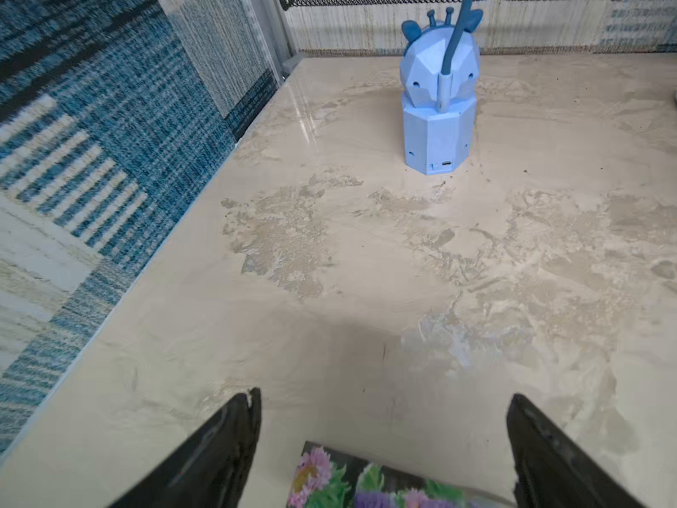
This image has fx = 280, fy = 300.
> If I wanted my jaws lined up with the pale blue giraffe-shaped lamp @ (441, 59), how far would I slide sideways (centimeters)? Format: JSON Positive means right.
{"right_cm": 4.3}
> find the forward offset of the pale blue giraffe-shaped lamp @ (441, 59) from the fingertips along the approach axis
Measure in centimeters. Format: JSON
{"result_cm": 17.6}
